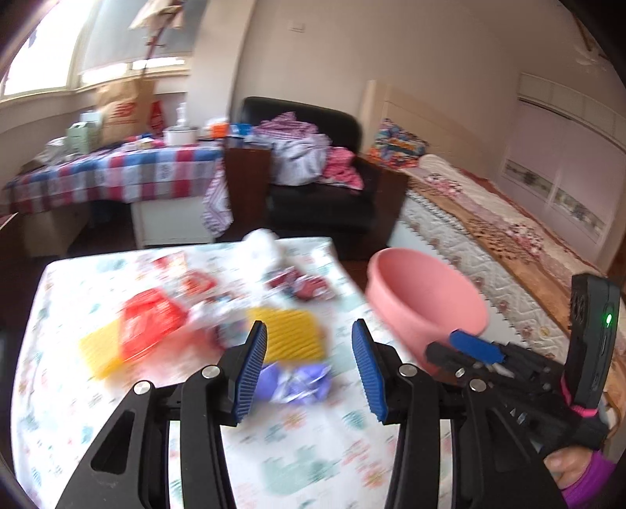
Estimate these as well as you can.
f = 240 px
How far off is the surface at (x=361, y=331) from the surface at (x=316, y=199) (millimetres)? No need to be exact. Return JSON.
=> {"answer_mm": 1008}
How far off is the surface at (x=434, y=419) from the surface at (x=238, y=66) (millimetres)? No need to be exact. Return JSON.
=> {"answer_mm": 1726}
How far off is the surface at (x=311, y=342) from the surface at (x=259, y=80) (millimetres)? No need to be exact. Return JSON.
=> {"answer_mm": 1606}
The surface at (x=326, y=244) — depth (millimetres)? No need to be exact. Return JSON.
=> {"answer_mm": 442}
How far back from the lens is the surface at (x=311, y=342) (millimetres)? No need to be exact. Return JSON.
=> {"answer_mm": 253}
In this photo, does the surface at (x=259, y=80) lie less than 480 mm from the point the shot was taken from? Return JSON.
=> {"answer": false}
